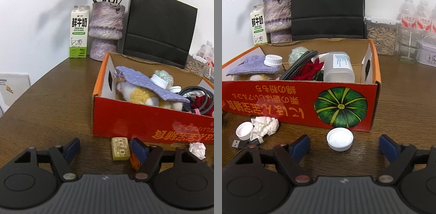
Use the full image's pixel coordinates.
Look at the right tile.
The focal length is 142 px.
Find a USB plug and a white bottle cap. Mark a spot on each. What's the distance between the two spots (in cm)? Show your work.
USB plug: at (240, 144), depth ≈ 14.7 cm
White bottle cap: at (340, 139), depth ≈ 16.0 cm
Gap across the image ≈ 13.6 cm
Depth gap = 16.0 - 14.7 = 1.3 cm
Total distance = √(gap across the image² + depth gap²) = √(13.6² + 1.3²) = 13.7 cm
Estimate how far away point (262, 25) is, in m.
0.463
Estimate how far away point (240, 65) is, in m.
0.215
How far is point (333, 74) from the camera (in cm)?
17.7
